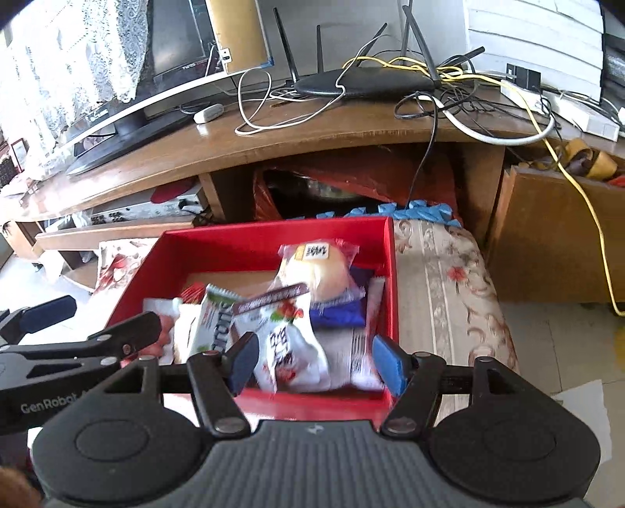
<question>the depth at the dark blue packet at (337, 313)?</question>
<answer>about 0.255 m</answer>
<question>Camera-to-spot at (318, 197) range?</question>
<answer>about 0.470 m</answer>
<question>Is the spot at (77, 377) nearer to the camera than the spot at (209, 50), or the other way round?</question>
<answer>the spot at (77, 377)</answer>
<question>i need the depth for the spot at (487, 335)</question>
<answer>about 0.243 m</answer>
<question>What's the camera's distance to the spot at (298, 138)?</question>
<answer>about 0.312 m</answer>
